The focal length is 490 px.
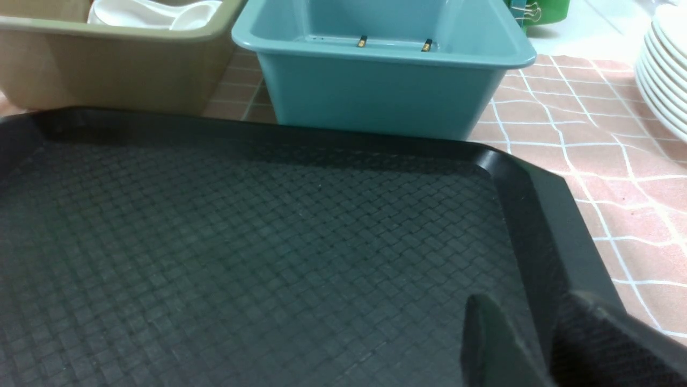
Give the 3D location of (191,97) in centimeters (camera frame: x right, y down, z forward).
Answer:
(-14.0, -9.1, 42.2)

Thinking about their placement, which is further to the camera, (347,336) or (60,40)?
(60,40)

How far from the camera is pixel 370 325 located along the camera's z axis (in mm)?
274

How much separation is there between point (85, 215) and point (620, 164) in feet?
1.39

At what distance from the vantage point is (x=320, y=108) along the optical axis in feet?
1.33

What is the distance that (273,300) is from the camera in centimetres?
28.5

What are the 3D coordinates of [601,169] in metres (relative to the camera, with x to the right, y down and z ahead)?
(0.210, -0.028, 0.414)

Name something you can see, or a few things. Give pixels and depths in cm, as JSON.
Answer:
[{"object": "tray", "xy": [241, 258], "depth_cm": 31.0}]

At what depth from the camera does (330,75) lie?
1.227 ft

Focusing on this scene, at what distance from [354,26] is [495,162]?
31.3 centimetres

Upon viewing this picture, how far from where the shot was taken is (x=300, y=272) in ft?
0.99

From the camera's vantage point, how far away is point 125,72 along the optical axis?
0.39 metres

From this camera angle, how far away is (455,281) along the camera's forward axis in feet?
0.99

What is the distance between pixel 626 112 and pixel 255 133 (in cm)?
36.8

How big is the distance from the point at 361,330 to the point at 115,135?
0.28 m

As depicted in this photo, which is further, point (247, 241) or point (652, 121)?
point (652, 121)

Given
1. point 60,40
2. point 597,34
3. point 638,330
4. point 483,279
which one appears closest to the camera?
point 638,330

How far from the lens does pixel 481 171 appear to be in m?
0.40
